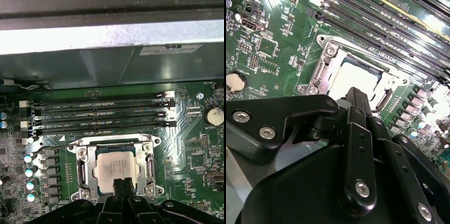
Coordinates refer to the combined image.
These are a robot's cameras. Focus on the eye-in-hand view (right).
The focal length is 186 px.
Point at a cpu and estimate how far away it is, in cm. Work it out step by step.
Pixel: (350, 79)
Opposite edges: (335, 77), (372, 96)
Span in pixels = sqrt((372 - 335)^2 + (96 - 77)^2) = 42 px
Actual span ≈ 4.4 cm
Distance = focal length * actual span / span in pixels = 186 * 4.4 / 42 = 19.5 cm
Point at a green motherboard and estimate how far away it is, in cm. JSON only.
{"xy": [277, 42], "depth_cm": 17.8}
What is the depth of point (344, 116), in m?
0.116
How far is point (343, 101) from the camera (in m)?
0.135
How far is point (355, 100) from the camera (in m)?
0.139
